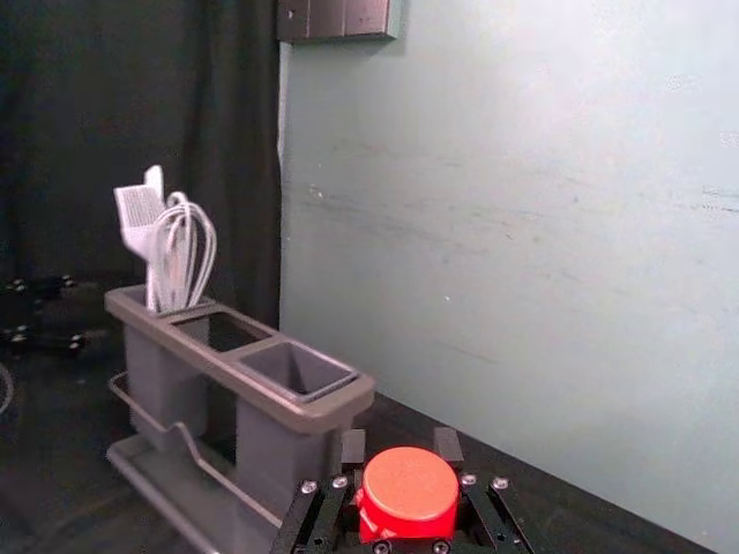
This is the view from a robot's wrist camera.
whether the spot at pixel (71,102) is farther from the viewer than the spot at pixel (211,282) No
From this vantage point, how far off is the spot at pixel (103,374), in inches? Around 21.0 in
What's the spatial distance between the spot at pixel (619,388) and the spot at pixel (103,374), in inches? Around 28.0 in
